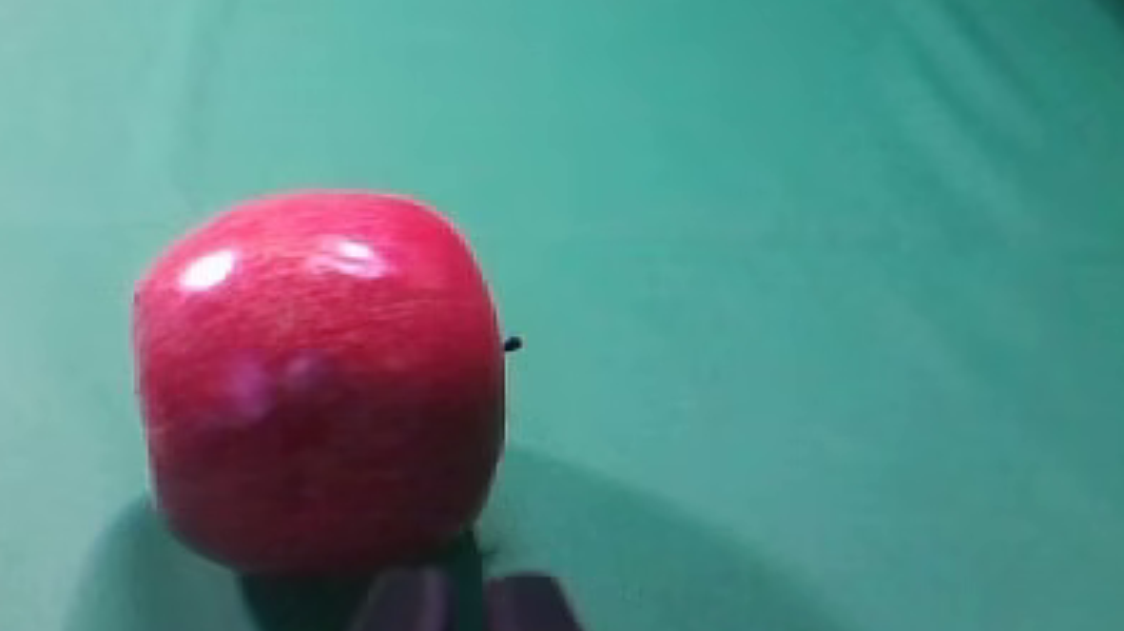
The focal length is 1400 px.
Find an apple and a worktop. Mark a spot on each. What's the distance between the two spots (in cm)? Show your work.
Apple: at (315, 375), depth ≈ 24.2 cm
Worktop: at (748, 135), depth ≈ 43.0 cm
Offset across the image ≈ 12.9 cm
Depth offset = 43.0 - 24.2 = 18.8 cm
Distance = √(offset across the image² + depth offset²) = √(12.9² + 18.8²) = 22.8 cm
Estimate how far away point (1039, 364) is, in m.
0.34
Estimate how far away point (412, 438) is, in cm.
24.7
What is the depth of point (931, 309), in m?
0.36
